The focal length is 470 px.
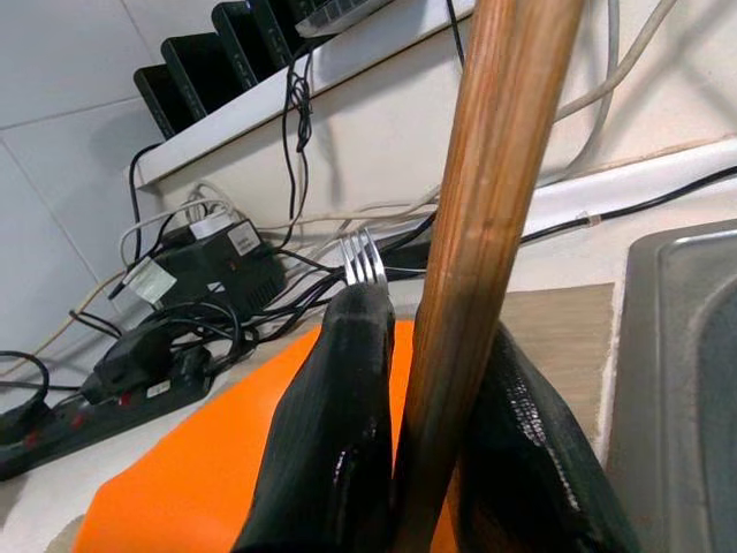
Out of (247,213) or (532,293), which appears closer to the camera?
(532,293)

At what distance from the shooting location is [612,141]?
402 mm

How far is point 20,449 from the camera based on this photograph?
45.4 centimetres

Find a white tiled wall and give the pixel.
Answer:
[69,69]

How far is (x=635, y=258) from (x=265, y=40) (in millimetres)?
469

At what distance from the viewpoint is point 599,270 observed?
0.345 m

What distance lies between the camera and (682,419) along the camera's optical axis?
0.206m

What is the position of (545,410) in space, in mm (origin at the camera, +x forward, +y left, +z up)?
(60, -23, -18)

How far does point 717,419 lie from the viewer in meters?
0.227

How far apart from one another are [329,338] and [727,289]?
296 millimetres

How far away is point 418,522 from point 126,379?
0.433m

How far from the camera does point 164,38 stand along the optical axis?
0.809 m

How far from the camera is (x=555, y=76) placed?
5.2 centimetres

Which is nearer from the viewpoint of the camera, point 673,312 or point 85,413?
point 673,312

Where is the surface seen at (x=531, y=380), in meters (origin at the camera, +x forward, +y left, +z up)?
(0.064, -0.022, -0.015)

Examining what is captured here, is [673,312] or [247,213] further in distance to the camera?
[247,213]

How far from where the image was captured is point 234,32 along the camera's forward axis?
1.849ft

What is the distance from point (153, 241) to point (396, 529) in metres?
0.707
